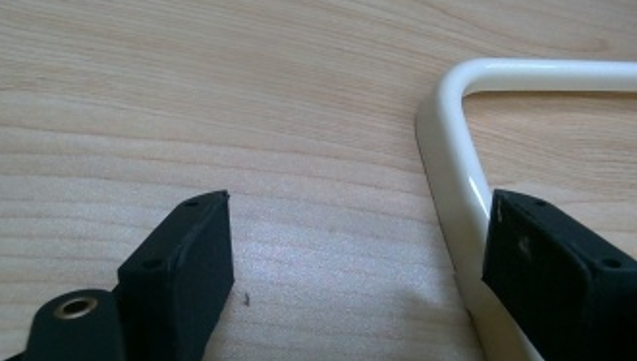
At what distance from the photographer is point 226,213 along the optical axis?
0.089 m

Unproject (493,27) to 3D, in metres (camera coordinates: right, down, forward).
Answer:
(0.079, -0.069, 0.191)

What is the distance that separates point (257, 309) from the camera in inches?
4.08

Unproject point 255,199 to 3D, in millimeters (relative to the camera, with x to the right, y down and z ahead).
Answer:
(-18, 6, 121)

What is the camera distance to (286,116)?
14.0 centimetres

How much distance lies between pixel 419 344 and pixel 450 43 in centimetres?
12.8

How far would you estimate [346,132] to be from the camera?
141mm

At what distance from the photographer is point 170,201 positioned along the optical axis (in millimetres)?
115

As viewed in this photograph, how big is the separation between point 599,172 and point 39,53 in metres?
0.197

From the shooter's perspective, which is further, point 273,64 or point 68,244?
point 273,64

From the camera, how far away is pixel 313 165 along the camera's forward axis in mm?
131

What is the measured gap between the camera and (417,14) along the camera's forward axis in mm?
186

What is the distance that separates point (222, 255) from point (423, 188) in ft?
0.239

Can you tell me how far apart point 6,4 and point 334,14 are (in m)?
0.118

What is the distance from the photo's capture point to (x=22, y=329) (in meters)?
0.092

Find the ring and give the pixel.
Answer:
(460, 159)

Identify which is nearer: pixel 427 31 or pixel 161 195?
pixel 161 195

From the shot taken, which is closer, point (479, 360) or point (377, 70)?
point (479, 360)
